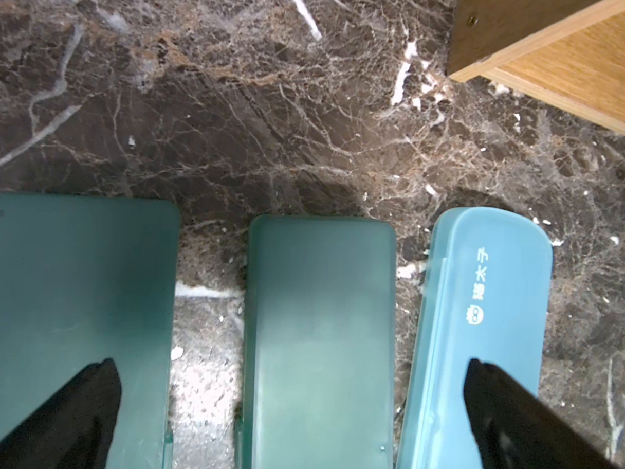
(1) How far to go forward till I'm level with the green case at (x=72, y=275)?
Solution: ~3.7 cm.
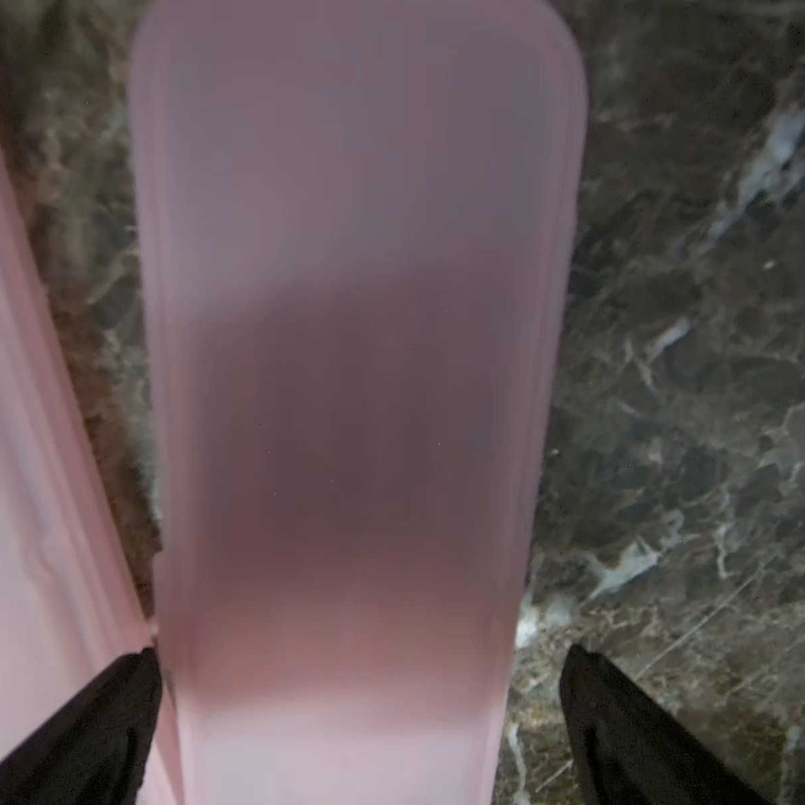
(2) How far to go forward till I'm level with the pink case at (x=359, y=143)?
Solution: ~3.8 cm.
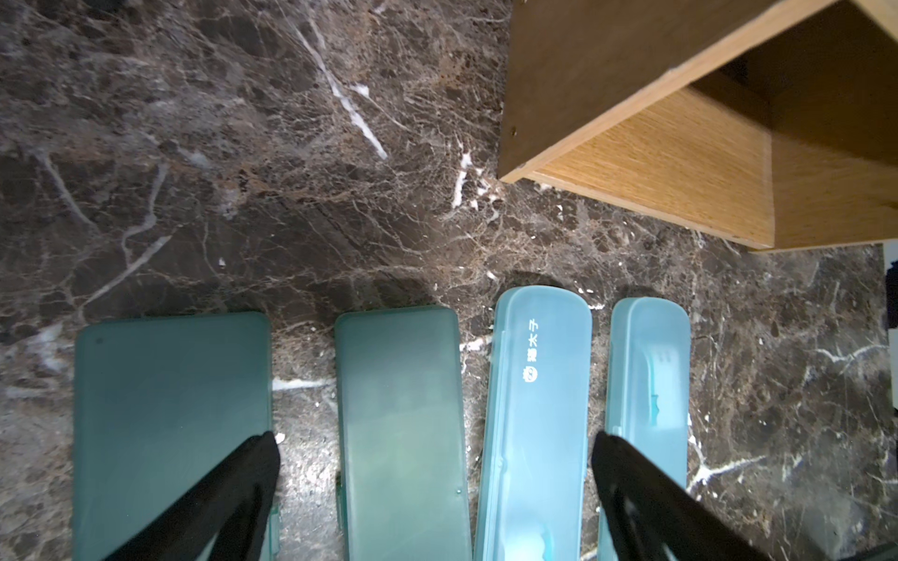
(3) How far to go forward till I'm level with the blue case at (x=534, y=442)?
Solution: ~7.3 cm.
